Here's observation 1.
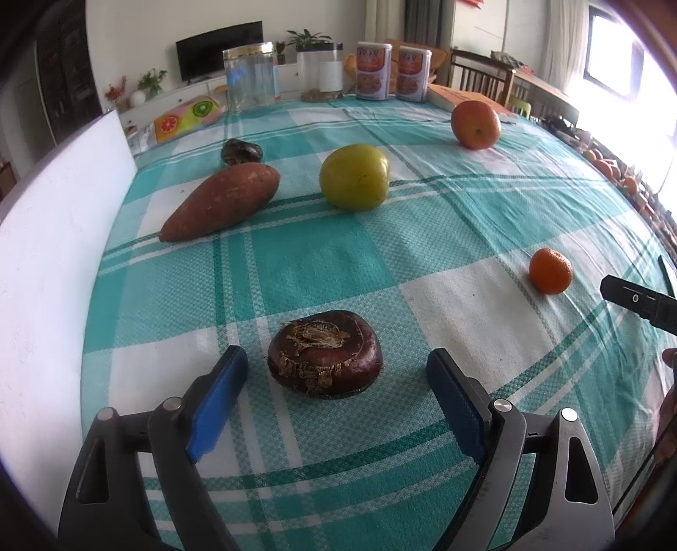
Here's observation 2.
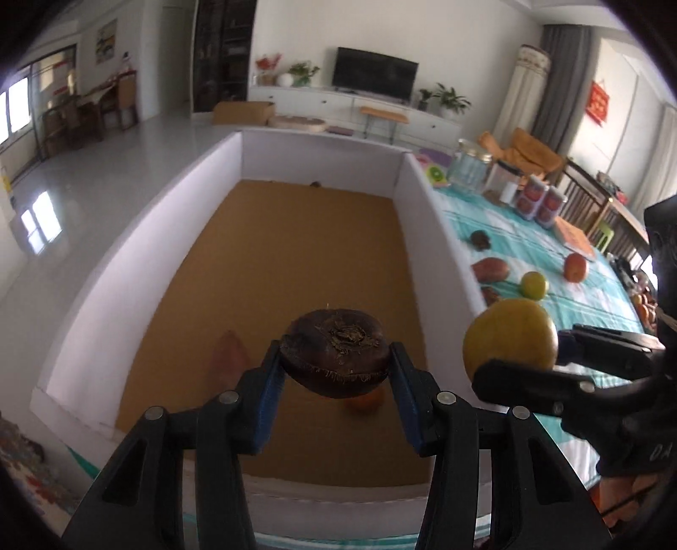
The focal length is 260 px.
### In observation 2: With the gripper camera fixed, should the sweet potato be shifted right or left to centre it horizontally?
Left

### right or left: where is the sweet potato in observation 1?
Left

